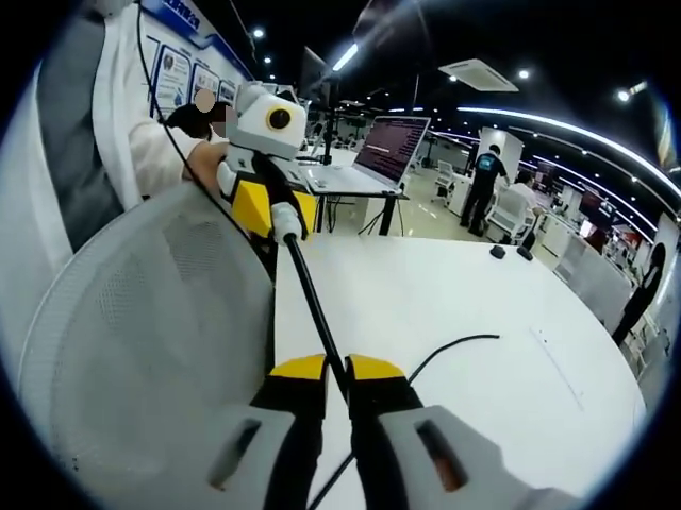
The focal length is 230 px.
Can you tell me which is farther away, the surface at (442, 240) or the gland near (285, 223)? surface at (442, 240)
How far back from the lens is the surface at (315, 272), in metres? A rough figure will do. 0.48
What's the distance to the surface at (375, 282) from the camera position, in metres? A rough figure will do. 0.49
